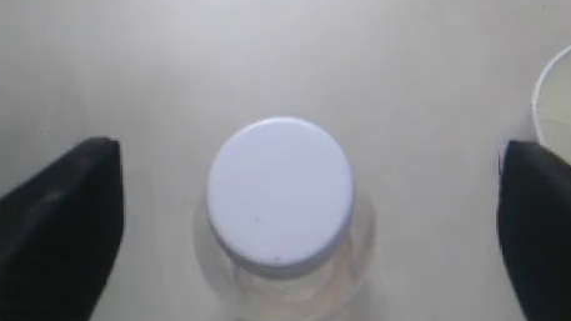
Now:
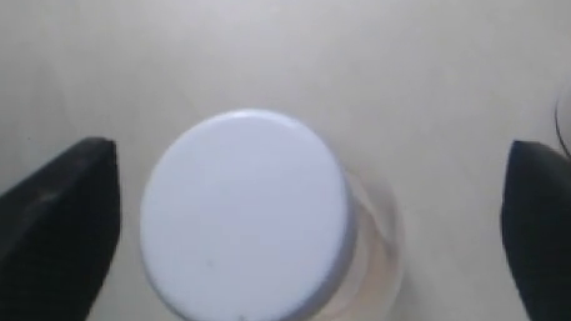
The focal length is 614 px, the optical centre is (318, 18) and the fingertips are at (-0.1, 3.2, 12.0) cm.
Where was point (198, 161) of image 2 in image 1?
[250, 151]
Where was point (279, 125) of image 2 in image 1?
[307, 129]
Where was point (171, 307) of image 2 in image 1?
[228, 248]
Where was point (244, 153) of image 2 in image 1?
[282, 147]
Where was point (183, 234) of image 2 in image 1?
[238, 198]
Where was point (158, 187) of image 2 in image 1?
[221, 166]
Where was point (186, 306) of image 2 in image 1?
[240, 246]
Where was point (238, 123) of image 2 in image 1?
[278, 126]
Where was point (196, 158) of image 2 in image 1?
[249, 149]
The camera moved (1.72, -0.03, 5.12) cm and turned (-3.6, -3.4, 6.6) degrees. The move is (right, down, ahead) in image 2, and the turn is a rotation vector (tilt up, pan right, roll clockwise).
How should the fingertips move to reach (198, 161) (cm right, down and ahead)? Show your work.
Match in image 1: (250, 151)
Lens distortion: small
Without the rotation = (250, 151) rotated by (3.6, 3.4, -6.6) degrees = (300, 115)
Shift in x = 300 − 198 = 102 px
Pixels from centre = 300 − 318 = -18 px
Depth = (focal length × move right − pixels from centre × move ahead) / shift = (614 × 1.72 − (-18) × 5.12) / 102 = (1056.08 − (-92.16)) / 102 = 1148.24 / 102 = 11.3 cm
Right of the camera = (x − centre x) × depth / focal length = (198 − 318) × 11.3 / 614 = -2.2 cm
Down from the camera = (y − centre y) × depth / focal length = (161 − 18) × 11.3 / 614 = 2.6 cm
Offset = (right, down, depth) − fingertips = (-2.2, 2.6, 11.3) − (-0.1, 3.2, 12.0) = (-2.1, -0.6, -0.7) cm
Would the fingertips close on that exact spot? maybe
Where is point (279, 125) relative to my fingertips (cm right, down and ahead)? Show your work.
Match in image 1: (307, 129)
Lens distortion: small
Without the rotation = (307, 129) rotated by (3.6, 3.4, -6.6) degrees = (354, 88)
Shift in x = 354 − 279 = 75 px
Pixels from centre = 354 − 318 = 36 px
Depth = (focal length × move right − pixels from centre × move ahead) / shift = (614 × 1.72 − 36 × 5.12) / 75 = (1056.08 − 184.32) / 75 = 871.76 / 75 = 11.6 cm
Right of the camera = (x − centre x) × depth / focal length = (279 − 318) × 11.6 / 614 = -0.7 cm
Down from the camera = (y − centre y) × depth / focal length = (125 − 18) × 11.6 / 614 = 2.0 cm
Offset = (right, down, depth) − fingertips = (-0.7, 2.0, 11.6) − (-0.1, 3.2, 12.0) = (-0.6, -1.2, -0.4) cm
Would the fingertips close on that exact spot? maybe
